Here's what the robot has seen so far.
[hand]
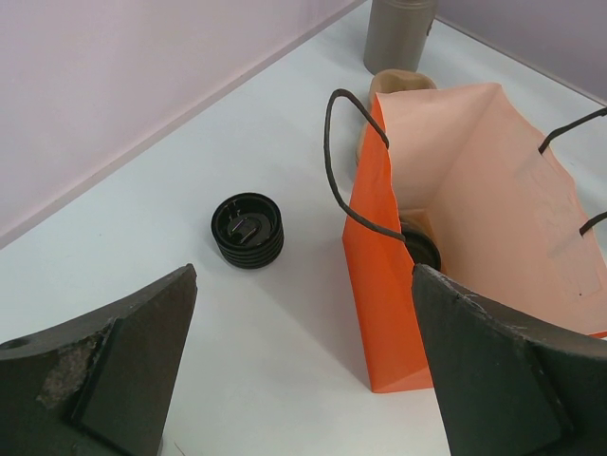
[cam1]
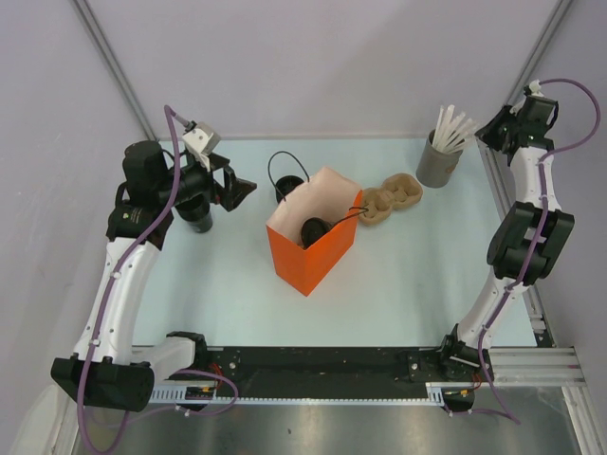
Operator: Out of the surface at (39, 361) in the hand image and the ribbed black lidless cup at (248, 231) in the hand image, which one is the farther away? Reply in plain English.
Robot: Between the surface at (39, 361) in the hand image and the ribbed black lidless cup at (248, 231) in the hand image, the greater distance from the camera belongs to the ribbed black lidless cup at (248, 231) in the hand image.
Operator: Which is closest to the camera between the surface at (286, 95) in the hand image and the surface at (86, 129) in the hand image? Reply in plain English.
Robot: From the camera's viewpoint, the closer of the surface at (286, 95) in the hand image and the surface at (86, 129) in the hand image is the surface at (86, 129) in the hand image.
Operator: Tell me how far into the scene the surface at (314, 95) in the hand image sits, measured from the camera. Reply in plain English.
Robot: The camera's distance to the surface at (314, 95) in the hand image comes out to 675 mm.
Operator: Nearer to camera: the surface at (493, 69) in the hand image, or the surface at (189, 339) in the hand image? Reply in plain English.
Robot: Of the two, the surface at (493, 69) in the hand image and the surface at (189, 339) in the hand image, the one nearest the camera is the surface at (189, 339) in the hand image.
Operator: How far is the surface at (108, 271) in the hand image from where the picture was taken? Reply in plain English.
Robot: The camera is separated from the surface at (108, 271) in the hand image by 512 mm.
